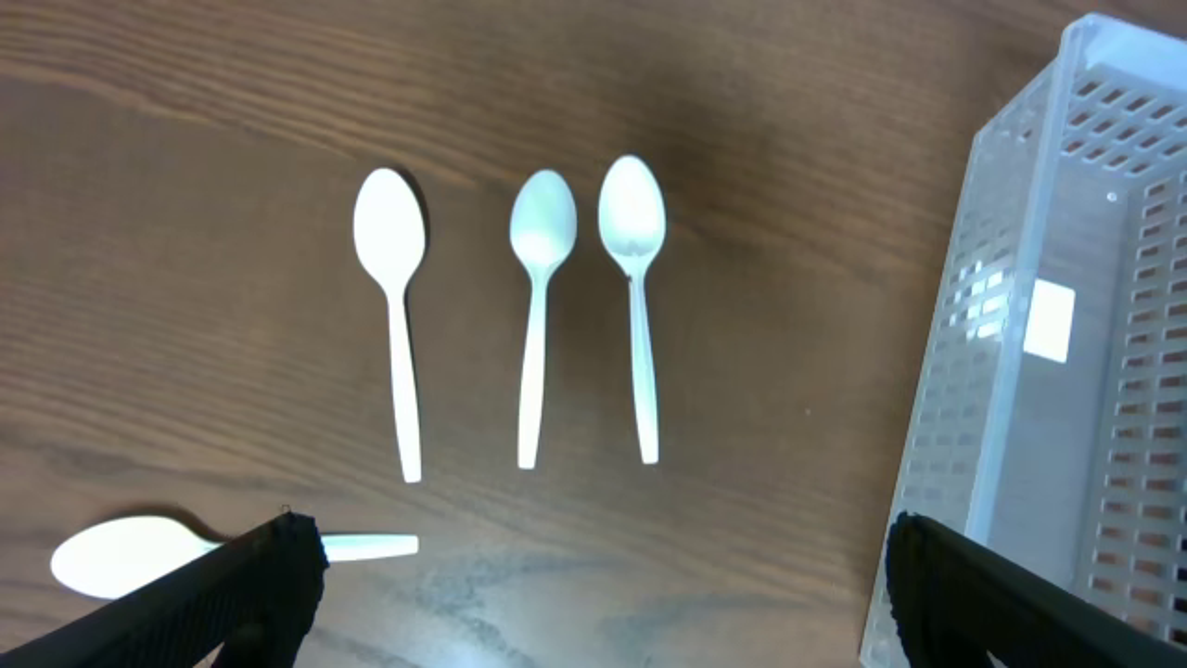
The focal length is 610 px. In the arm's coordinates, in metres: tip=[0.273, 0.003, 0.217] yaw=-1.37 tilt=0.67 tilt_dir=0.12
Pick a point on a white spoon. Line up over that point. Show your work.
White spoon: at (390, 221)
Going straight down, the gripper lands at: (567, 490)
Error right in the picture ≈ -0.099 m
Error up in the picture ≈ 0.144 m
Picture right, in the arm's axes = (cos(yaw), sin(yaw)) = (cos(-1.37), sin(-1.37)) = (0.199, -0.980)
Picture up, in the arm's axes = (-sin(yaw), cos(yaw)) = (0.980, 0.199)
Move = error right × picture right + error up × picture up = -0.099 × (0.199, -0.980) + 0.144 × (0.980, 0.199) = (0.121, 0.126) m
New position = tip + move = (0.273, 0.003) + (0.121, 0.126) = (0.394, 0.129) m
Distance to move = √(0.121² + 0.126²) = 0.175 m
Lined up before the move (within 0.02 m)? 0.175 ≥ 0.02, so no
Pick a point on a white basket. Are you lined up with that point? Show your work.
White basket: at (1045, 455)
Going straight down, the gripper lands at: (567, 490)
Error right in the picture ≈ 0.266 m
Error up in the picture ≈ 0.018 m
Picture right, in the arm's axes = (cos(yaw), sin(yaw)) = (cos(-1.37), sin(-1.37)) = (0.199, -0.980)
Picture up, in the arm's axes = (-sin(yaw), cos(yaw)) = (0.980, 0.199)
Move = error right × picture right + error up × picture up = 0.266 × (0.199, -0.980) + 0.018 × (0.980, 0.199) = (0.071, -0.257) m
New position = tip + move = (0.273, 0.003) + (0.071, -0.257) = (0.344, -0.254) m
Distance to move = √(0.071² + (-0.257)²) = 0.267 m
Lined up (within 0.02 m)? 0.267 ≥ 0.02, so no
